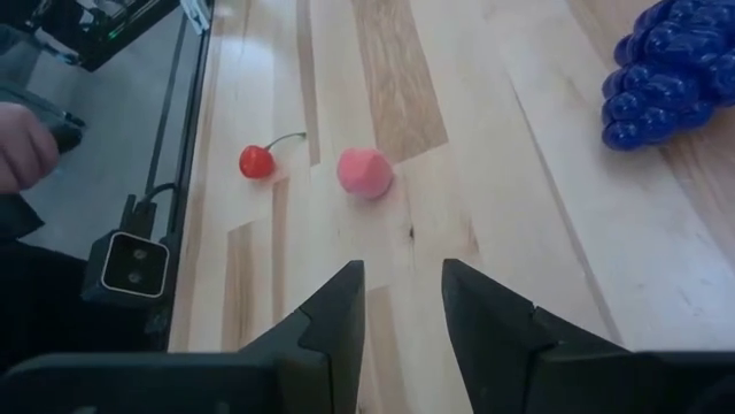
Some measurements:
The small pink fruit located at column 363, row 166: how do the jaws need to move on all three axes to get there, in cm?
Approximately 1.4 cm to the left, 0.4 cm up and 11.1 cm forward.
